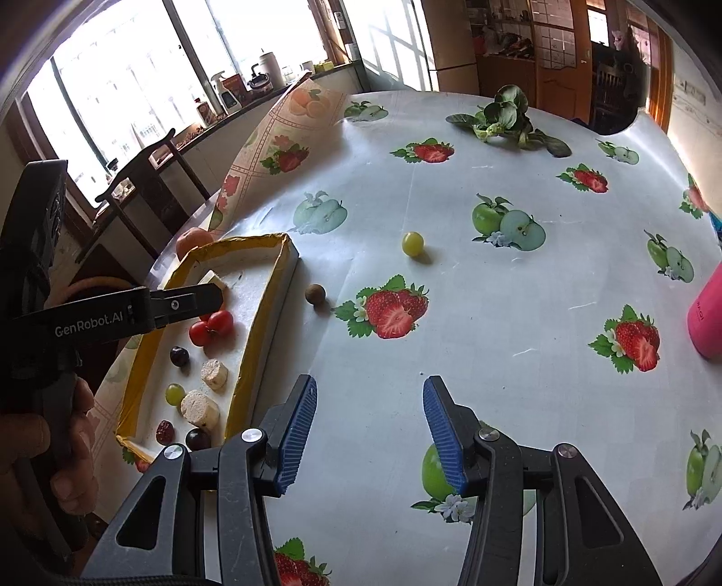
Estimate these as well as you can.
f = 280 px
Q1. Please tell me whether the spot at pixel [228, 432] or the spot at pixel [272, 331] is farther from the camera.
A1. the spot at pixel [272, 331]

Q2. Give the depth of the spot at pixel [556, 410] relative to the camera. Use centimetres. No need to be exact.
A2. about 17 centimetres

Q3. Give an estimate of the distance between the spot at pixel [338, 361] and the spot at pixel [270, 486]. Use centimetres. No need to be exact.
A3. about 19 centimetres

